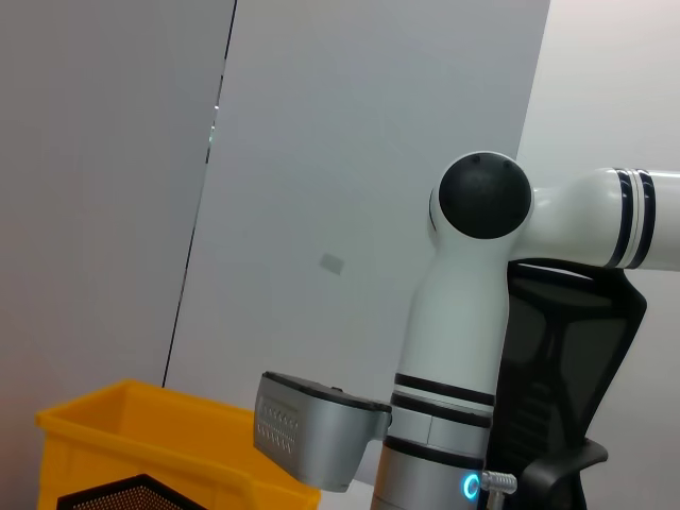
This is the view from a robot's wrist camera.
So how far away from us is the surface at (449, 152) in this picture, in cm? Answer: 83 cm
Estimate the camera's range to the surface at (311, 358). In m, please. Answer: 0.86 m
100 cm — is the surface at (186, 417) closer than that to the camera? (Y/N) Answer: Y
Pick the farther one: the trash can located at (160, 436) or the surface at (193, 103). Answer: the surface at (193, 103)
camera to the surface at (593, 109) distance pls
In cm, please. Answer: 226 cm
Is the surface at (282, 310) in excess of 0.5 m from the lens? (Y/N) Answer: Y
